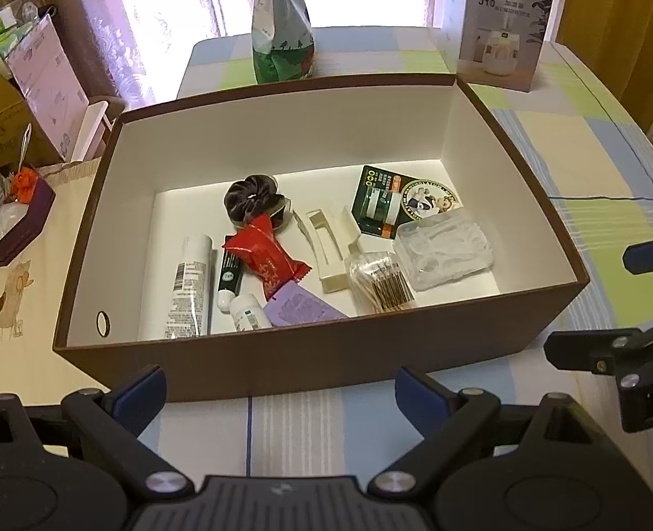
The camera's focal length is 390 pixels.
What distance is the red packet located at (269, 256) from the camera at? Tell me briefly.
Looks like 329 mm.

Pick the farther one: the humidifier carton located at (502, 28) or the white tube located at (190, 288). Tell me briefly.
The humidifier carton is further away.

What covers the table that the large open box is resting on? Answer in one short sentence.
The table is covered with a checked cloth in blue, green and cream.

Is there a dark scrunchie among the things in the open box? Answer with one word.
Yes

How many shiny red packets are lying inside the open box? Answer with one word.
One

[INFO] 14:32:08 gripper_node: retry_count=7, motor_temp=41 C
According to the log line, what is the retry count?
7 retries

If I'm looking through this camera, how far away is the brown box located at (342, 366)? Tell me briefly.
Roughly 260 mm.

